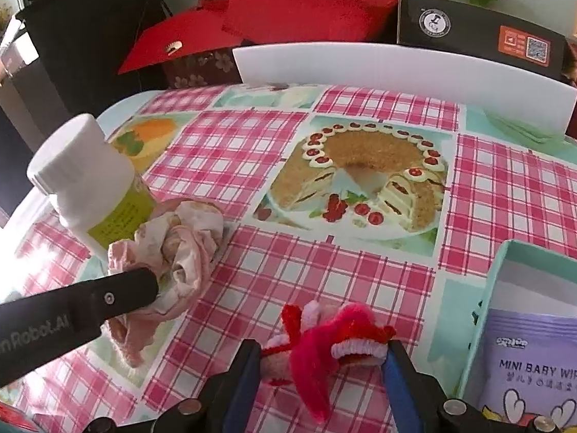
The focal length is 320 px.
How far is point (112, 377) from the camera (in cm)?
14.7
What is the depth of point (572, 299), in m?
0.123
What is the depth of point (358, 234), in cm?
17.5
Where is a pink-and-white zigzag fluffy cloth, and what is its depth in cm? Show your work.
Pixel: (322, 338)
Endpoints: (294, 384), (357, 303)
Size in pixels = sqrt((357 - 294)^2 + (384 - 303)^2) = 103 px
Physical size: about 3.7 cm
Depth = focal length * physical size / size in pixels = 320 * 3.7 / 103 = 11.5 cm
